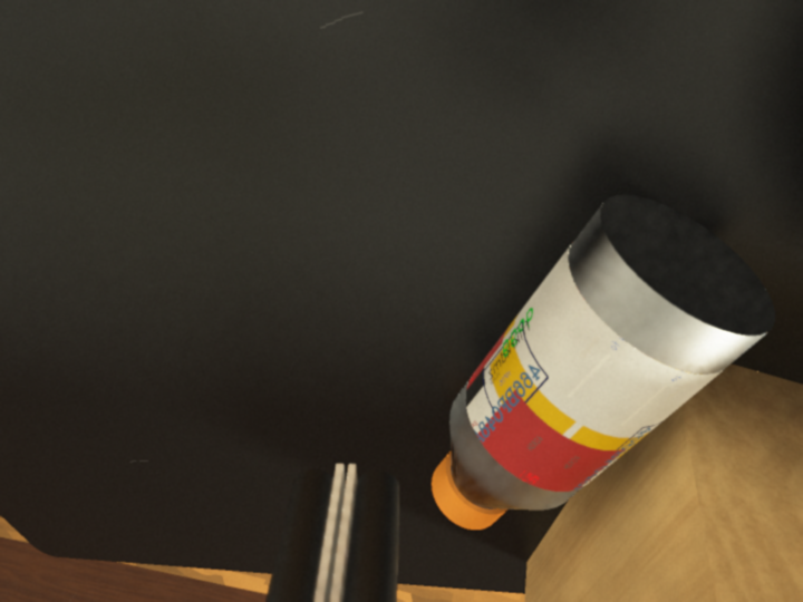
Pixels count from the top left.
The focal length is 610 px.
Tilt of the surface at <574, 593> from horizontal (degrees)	90
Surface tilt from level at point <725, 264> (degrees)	90
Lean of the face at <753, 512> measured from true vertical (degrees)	0
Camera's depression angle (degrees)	50
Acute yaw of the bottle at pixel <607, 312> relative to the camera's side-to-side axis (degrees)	68
